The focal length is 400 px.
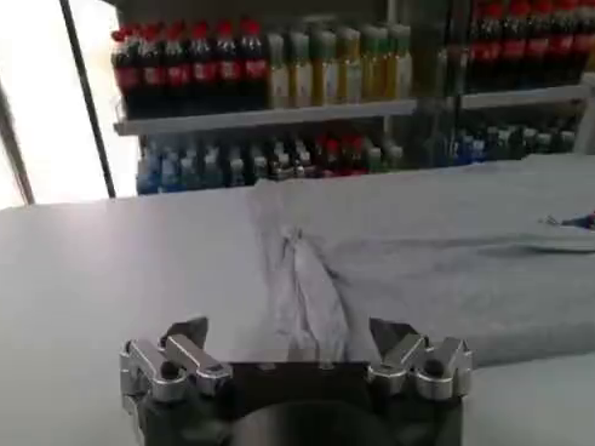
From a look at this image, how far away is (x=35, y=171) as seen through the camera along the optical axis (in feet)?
5.911

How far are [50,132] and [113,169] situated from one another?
0.311m

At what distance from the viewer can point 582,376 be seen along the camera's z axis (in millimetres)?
224

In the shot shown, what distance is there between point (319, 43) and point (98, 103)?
1.103 meters

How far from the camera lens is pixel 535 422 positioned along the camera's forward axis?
0.199 m

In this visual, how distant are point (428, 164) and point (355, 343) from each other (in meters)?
1.069

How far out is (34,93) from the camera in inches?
65.15

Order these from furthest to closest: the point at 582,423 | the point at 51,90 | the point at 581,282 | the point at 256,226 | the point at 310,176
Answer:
the point at 51,90 > the point at 310,176 > the point at 256,226 > the point at 581,282 > the point at 582,423

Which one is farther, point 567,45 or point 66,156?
point 66,156

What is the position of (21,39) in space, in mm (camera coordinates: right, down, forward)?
(-1141, -758, 1558)

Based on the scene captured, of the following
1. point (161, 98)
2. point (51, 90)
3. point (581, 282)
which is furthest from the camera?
point (51, 90)

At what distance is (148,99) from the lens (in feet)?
3.685

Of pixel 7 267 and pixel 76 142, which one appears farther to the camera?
pixel 76 142

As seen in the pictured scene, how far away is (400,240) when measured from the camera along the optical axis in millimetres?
355

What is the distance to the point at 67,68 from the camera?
163.1 cm

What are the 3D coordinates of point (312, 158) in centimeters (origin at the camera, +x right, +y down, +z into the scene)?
(4.2, -20.6, 128.9)

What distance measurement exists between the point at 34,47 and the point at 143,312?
181.9 cm

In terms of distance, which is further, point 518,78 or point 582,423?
point 518,78

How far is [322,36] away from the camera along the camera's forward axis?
1.147 meters

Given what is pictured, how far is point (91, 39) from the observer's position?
160.0 cm

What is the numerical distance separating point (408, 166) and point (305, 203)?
3.215 ft

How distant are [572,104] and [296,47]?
1039 millimetres

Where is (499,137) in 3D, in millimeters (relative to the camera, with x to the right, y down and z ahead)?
(629, -267, 1306)
